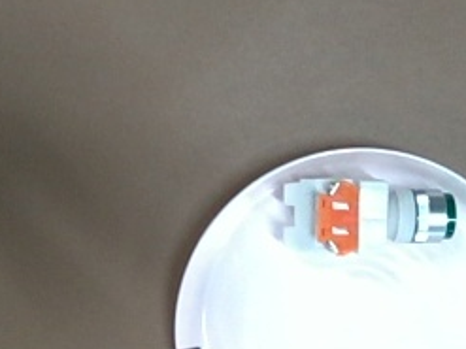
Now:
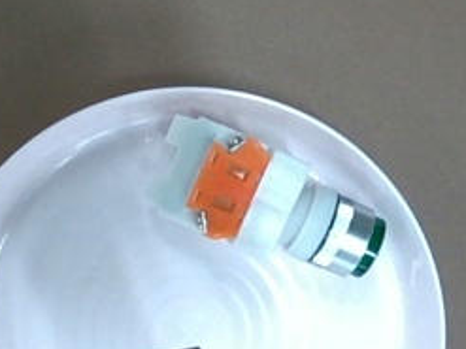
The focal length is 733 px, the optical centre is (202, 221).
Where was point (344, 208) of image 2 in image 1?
[420, 197]
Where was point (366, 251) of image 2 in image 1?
[448, 219]
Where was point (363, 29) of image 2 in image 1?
[381, 71]
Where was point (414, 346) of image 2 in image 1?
out of view
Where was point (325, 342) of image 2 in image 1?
[445, 289]
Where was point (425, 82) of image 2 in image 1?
[439, 87]
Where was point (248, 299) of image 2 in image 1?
[380, 282]
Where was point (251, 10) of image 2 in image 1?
[302, 92]
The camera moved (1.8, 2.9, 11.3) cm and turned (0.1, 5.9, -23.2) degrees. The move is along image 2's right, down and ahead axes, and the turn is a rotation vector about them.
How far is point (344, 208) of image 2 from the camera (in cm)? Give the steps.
Match in image 1: (420, 197)
Lens distortion: small
With the camera's turn undone = (420, 197) rotated by (-0.1, -5.9, 23.2) degrees = (334, 270)
Shift in y = 270 - 208 = 62 px
Pixels from centre = 270 - 221 = 49 px
Depth = (focal length * move down - pixels from centre * move ahead) / shift = (733 * 2.9 - 49 * 11.3) / 62 = (2125.7 - 553.7) / 62 = 1572 / 62 = 25.4 cm
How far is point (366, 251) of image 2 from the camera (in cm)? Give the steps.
Match in image 1: (448, 219)
Lens distortion: small
With the camera's turn undone = (448, 219) rotated by (-0.1, -5.9, 23.2) degrees = (350, 300)
Shift in y = 300 - 251 = 49 px
Pixels from centre = 300 - 221 = 79 px
Depth = (focal length * move down - pixels from centre * move ahead) / shift = (733 * 2.9 - 79 * 11.3) / 49 = (2125.7 - 892.7) / 49 = 1233 / 49 = 25.2 cm
